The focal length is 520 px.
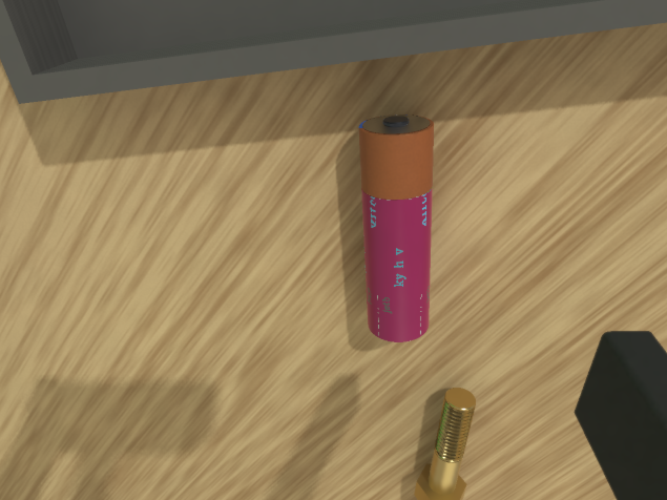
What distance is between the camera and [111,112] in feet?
0.52

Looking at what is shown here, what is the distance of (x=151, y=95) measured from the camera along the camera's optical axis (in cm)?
15.4

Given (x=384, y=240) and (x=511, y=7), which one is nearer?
(x=511, y=7)

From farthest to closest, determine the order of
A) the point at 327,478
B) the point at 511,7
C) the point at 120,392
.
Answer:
the point at 327,478
the point at 120,392
the point at 511,7

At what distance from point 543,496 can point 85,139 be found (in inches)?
9.48

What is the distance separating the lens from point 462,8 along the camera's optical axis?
0.440 ft

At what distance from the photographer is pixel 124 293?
190mm

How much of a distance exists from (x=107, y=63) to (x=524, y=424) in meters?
0.20

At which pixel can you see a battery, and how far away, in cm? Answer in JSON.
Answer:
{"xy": [397, 223], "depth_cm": 14.8}

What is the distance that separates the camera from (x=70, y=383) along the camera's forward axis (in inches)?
8.39

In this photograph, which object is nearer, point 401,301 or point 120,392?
point 401,301

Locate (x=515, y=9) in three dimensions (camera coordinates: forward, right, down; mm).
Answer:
(118, 42, -55)

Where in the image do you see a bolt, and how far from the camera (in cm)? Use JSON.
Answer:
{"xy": [447, 451], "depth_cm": 20.3}

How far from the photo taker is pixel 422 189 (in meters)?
0.15

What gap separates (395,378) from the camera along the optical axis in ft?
0.67

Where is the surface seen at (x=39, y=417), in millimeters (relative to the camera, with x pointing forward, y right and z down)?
(224, -128, 73)

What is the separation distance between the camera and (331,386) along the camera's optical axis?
20.8cm

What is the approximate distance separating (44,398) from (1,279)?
0.06 metres

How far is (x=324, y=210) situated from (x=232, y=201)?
30 millimetres
